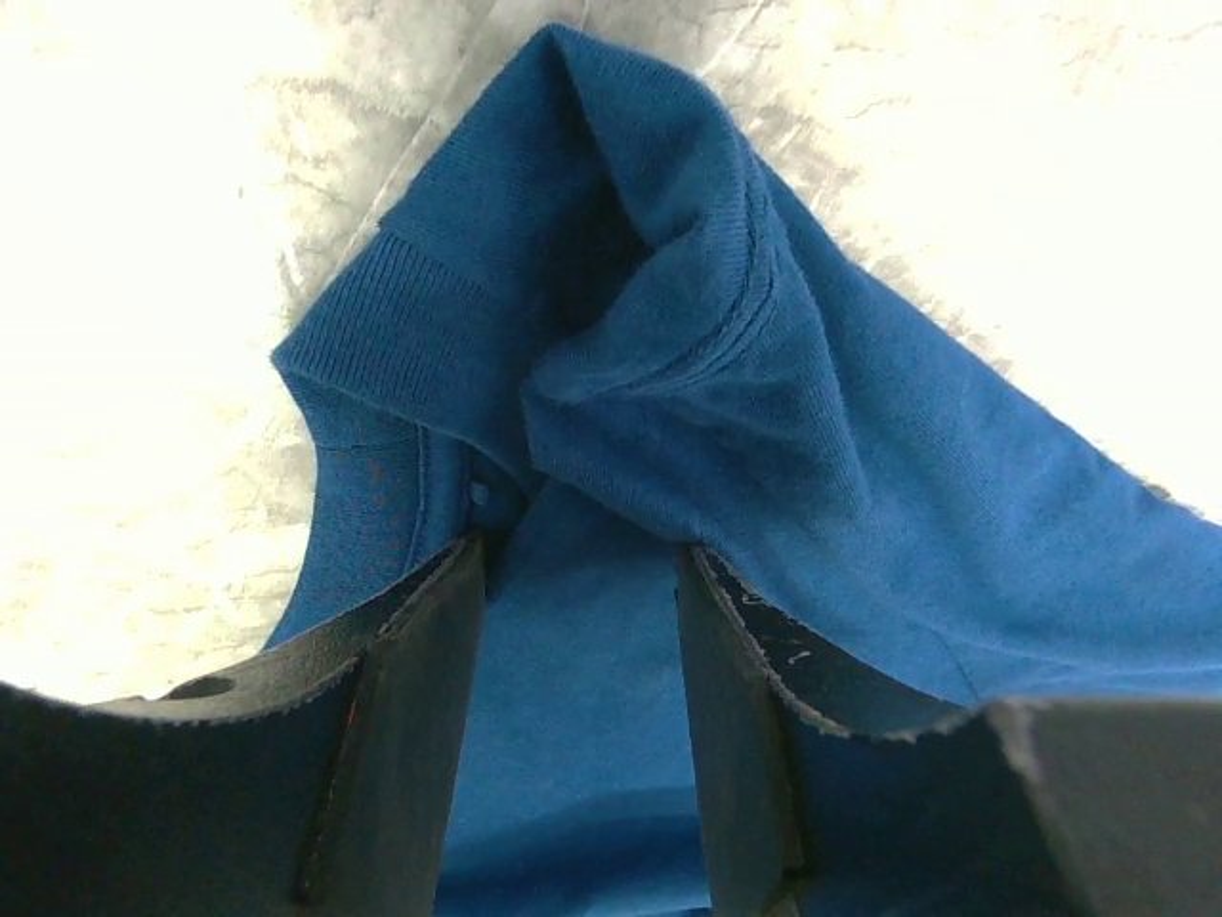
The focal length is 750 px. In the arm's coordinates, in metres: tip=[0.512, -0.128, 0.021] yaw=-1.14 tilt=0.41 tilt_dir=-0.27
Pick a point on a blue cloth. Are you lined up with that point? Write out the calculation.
Blue cloth: pixel (600, 348)
Spot straight below the gripper: (578, 551)
Gap right in the image ≈ 0.003 m
Gap up in the image ≈ 0.045 m
Image right, in the arm's axes = (cos(yaw), sin(yaw)) = (cos(-1.14), sin(-1.14)) = (0.418, -0.909)
Image up, in the arm's axes = (-sin(yaw), cos(yaw)) = (0.909, 0.418)
Move = gap right × image right + gap up × image up = 0.003 × (0.418, -0.909) + 0.045 × (0.909, 0.418) = (0.042, 0.016) m
Goal = tip + move = (0.512, -0.128) + (0.042, 0.016) = (0.554, -0.112) m
Distance to move = √(0.042² + 0.016²) = 0.045 m
Lined up (within 0.02 m)? 0.045 ≥ 0.02, so no
